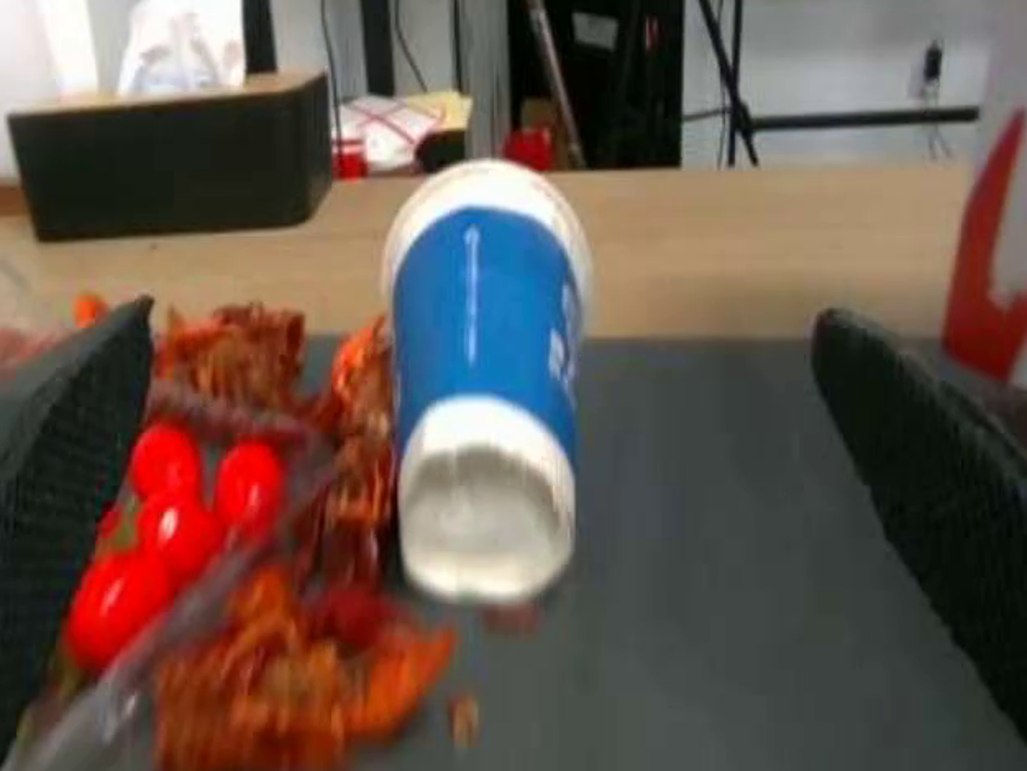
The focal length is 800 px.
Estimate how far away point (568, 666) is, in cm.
24.5
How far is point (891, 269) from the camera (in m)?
0.440
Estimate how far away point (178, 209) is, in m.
0.601
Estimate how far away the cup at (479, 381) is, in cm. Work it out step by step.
Real span ≈ 6.6 cm
Opposite edges: (392, 381), (576, 381)
Span in the image = 576 - 392 = 184 px
Depth = focal length · real span / span in the image = 800 · 6.6 / 184 = 28.7 cm
